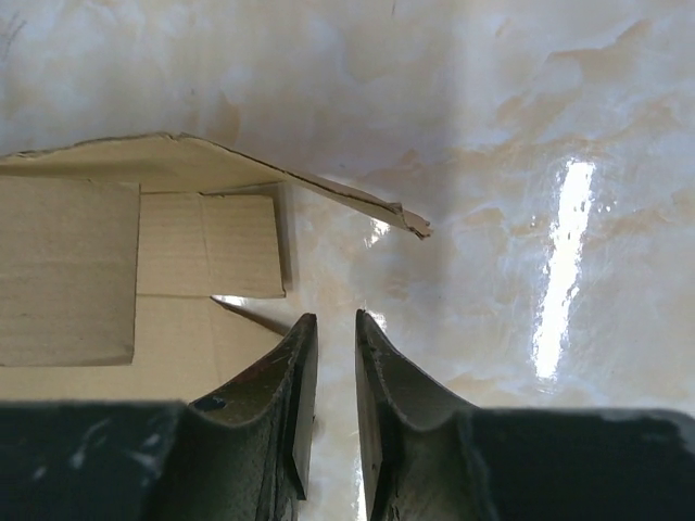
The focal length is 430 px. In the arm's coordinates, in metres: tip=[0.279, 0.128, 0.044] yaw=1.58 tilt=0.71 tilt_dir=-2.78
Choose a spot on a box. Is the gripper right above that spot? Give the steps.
Box: at (110, 221)
Going straight down, the gripper lands at: (359, 296)
Error right in the image ≈ -0.043 m
Error up in the image ≈ 0.038 m
Image right, in the arm's axes = (cos(yaw), sin(yaw)) = (cos(1.58), sin(1.58)) = (-0.009, 1.000)
Image up, in the arm's axes = (-sin(yaw), cos(yaw)) = (-1.000, -0.009)
Move = error right × image right + error up × image up = -0.043 × (-0.009, 1.000) + 0.038 × (-1.000, -0.009) = (-0.038, -0.043) m
New position = tip + move = (0.279, 0.128) + (-0.038, -0.043) = (0.241, 0.085) m
Length of the move = √((-0.038)² + (-0.043)²) = 0.057 m
Lined up (within 0.02 m)? 0.057 ≥ 0.02, so no
